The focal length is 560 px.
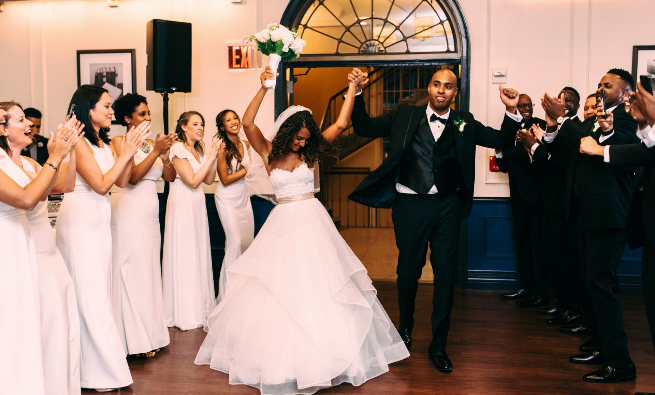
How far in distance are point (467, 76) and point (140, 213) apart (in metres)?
3.64

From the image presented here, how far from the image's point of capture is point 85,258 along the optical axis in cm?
322

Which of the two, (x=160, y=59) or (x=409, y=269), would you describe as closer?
(x=409, y=269)

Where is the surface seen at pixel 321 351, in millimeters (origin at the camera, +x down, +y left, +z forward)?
(880, 32, 3199)

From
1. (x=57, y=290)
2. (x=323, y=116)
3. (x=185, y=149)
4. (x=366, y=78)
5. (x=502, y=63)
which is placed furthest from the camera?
(x=323, y=116)

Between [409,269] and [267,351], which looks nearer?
[267,351]

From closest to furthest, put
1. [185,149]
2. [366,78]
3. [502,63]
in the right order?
[366,78] → [185,149] → [502,63]

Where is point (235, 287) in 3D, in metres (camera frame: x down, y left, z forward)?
(0.57, 0.59, 3.57)

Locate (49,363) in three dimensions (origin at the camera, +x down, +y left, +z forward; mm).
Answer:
(844, 1411, 2840)

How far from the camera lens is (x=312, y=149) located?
3734mm

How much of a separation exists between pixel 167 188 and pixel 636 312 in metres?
4.48

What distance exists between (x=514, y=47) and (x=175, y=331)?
430cm

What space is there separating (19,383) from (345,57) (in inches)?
177

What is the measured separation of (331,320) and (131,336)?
145 cm

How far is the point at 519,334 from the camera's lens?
172 inches

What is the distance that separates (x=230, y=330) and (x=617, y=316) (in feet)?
7.83

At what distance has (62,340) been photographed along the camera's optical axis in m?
2.87

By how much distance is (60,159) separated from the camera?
8.65 feet

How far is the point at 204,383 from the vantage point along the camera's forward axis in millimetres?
3383

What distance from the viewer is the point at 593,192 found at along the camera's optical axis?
351 centimetres

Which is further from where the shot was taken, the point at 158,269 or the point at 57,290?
the point at 158,269

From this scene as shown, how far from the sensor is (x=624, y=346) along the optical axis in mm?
3438

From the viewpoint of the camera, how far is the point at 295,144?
366 cm
